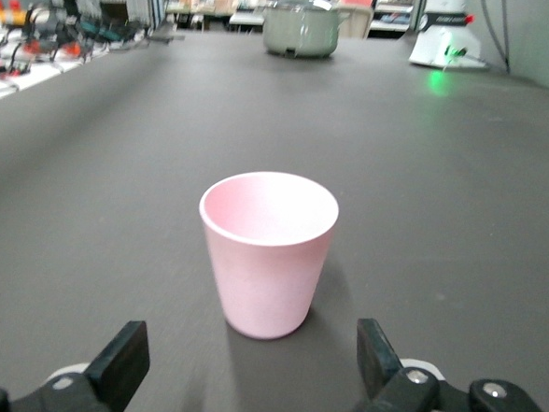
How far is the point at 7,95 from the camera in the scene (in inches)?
25.50

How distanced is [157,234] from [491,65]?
1.18 m

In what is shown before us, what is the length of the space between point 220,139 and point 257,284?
34.6cm

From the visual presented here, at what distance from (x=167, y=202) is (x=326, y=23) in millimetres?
950

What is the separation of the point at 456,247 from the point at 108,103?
59.1cm

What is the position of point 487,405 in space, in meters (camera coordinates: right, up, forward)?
(0.055, -0.051, 0.091)

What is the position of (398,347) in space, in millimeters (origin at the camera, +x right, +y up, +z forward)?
(75, -85, 217)

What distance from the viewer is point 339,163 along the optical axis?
1.469ft

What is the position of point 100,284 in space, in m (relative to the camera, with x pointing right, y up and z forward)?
(-0.122, -0.055, 0.253)

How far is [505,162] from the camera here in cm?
47.2

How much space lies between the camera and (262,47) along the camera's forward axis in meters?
1.30

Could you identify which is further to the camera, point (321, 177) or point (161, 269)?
point (321, 177)

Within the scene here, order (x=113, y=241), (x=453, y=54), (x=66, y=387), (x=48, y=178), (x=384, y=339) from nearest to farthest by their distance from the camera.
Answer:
(x=66, y=387) < (x=384, y=339) < (x=113, y=241) < (x=48, y=178) < (x=453, y=54)

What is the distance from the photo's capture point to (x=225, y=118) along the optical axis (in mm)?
585

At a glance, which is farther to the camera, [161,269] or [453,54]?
[453,54]

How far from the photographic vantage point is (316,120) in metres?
0.59

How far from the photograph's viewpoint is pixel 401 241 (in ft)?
1.02

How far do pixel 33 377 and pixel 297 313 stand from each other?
0.480ft

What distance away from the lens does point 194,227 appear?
317 mm

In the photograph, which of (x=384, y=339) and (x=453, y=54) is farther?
(x=453, y=54)

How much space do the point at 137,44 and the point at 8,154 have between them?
0.96 meters

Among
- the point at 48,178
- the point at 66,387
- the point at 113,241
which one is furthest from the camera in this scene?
the point at 48,178

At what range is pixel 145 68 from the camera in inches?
35.17
